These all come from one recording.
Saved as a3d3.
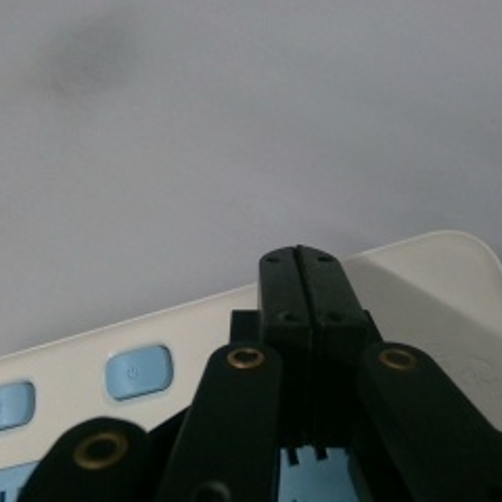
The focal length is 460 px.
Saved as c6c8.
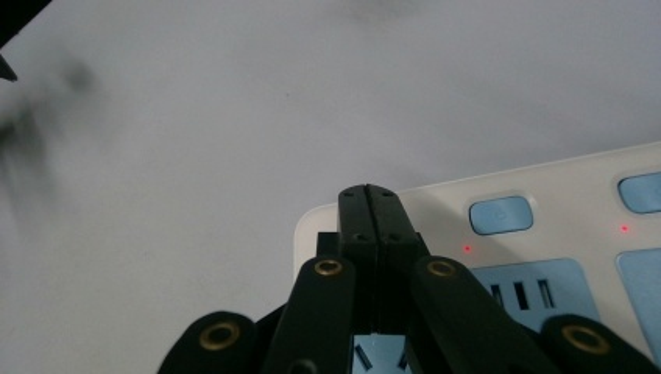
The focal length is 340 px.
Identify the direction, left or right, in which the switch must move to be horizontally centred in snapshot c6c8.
Left

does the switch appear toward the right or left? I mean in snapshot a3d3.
Left

